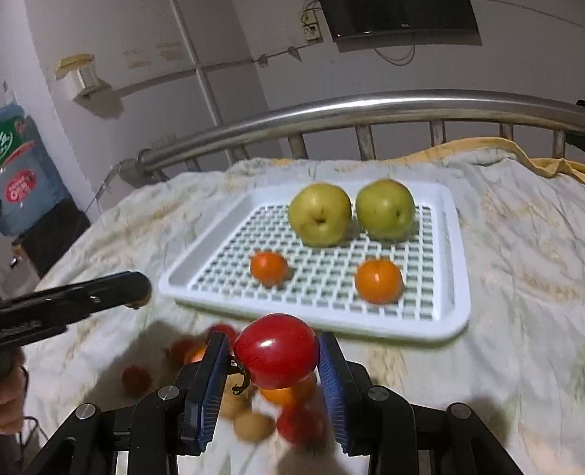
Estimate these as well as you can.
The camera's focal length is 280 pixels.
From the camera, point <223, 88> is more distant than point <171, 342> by 93.2 cm.
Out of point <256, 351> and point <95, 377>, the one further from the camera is point <95, 377>.
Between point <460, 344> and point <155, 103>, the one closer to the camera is point <460, 344>.
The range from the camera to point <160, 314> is 30.1 cm.
